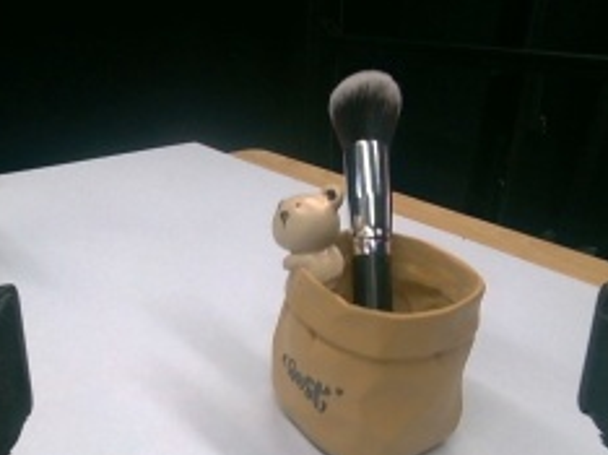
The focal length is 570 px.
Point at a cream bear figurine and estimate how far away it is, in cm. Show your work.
Location: (307, 211)
Endpoints: (307, 193), (307, 269)
Apparent size = 269 - 193 = 76 px
True size ~ 3.0 cm
Distance from the camera = focal length * true size / apparent size = 570 * 3.0 / 76 = 22.5 cm
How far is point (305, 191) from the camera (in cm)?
56.4
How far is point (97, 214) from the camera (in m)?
0.50
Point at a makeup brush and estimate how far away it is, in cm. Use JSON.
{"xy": [365, 100], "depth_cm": 24.8}
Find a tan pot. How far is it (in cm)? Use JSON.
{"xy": [367, 365], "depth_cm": 20.4}
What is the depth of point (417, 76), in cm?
157.3
